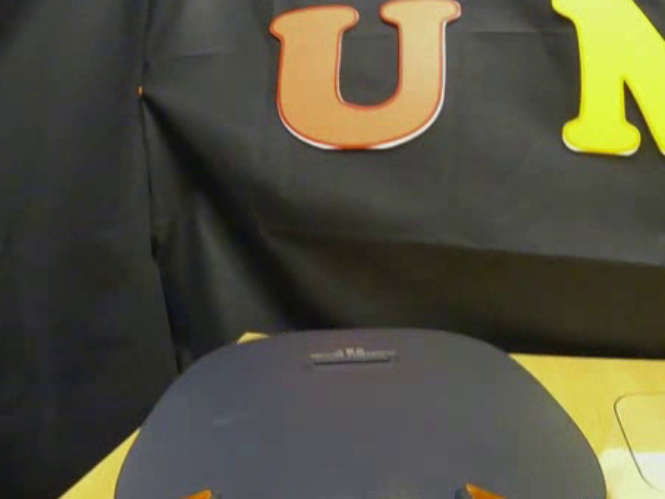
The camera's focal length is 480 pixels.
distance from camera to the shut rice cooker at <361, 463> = 6.8 in
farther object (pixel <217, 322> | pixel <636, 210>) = pixel <217, 322>
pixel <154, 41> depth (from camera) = 30.5 in
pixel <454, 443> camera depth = 7.1 in
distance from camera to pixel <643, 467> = 12.6 in
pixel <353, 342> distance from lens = 10.9 in
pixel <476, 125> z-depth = 23.4 in
